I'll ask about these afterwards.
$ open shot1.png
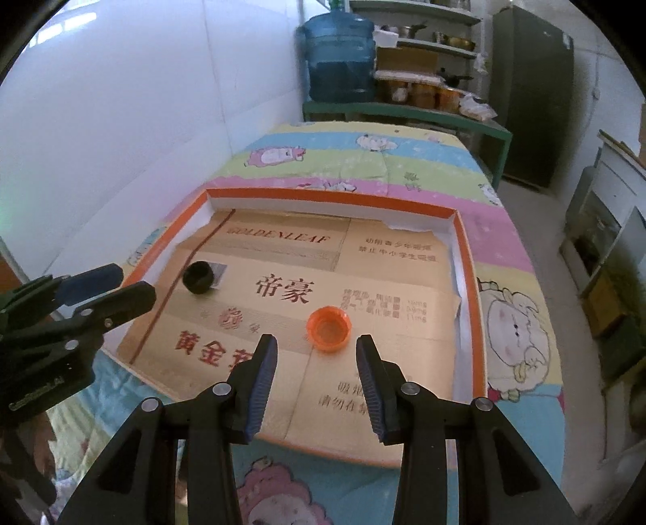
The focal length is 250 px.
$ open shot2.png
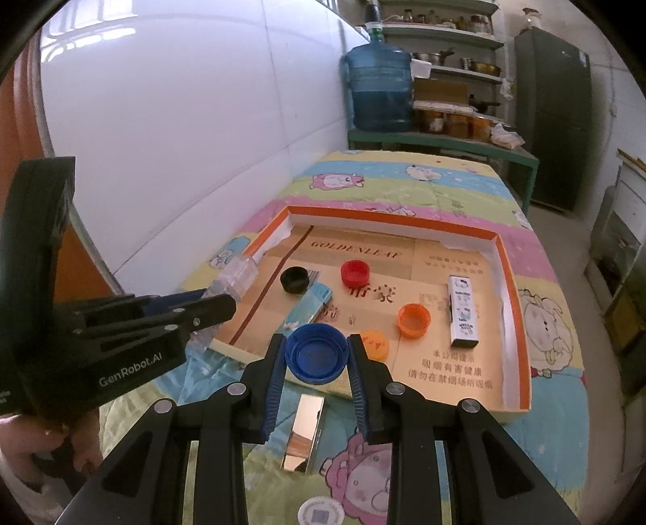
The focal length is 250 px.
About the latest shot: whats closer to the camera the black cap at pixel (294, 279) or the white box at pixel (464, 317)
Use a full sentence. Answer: Checking the black cap at pixel (294, 279) against the white box at pixel (464, 317), the one with less depth is the white box.
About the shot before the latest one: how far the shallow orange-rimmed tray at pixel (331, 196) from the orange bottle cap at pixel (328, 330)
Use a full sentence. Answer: The distance from the shallow orange-rimmed tray at pixel (331, 196) to the orange bottle cap at pixel (328, 330) is 14.8 cm.
